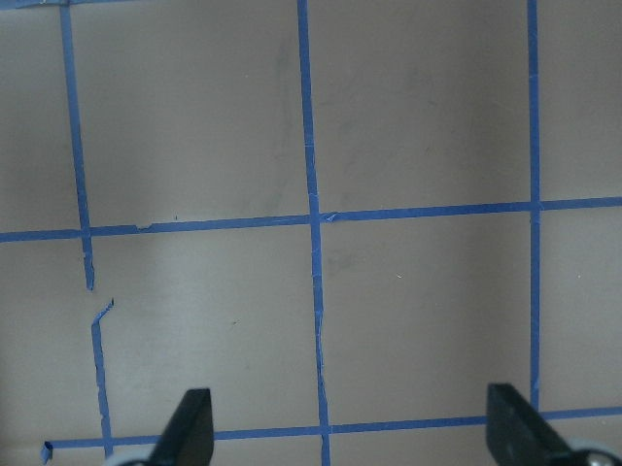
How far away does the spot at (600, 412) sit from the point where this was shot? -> 50.6 centimeters
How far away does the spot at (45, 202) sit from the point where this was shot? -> 47.6 centimeters
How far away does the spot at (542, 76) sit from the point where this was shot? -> 46.7 centimeters
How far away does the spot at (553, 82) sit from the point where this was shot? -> 46.7 centimeters
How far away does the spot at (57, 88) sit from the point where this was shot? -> 46.4 centimeters
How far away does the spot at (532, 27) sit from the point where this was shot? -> 46.1 centimeters
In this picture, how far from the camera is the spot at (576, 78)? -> 46.7 centimeters
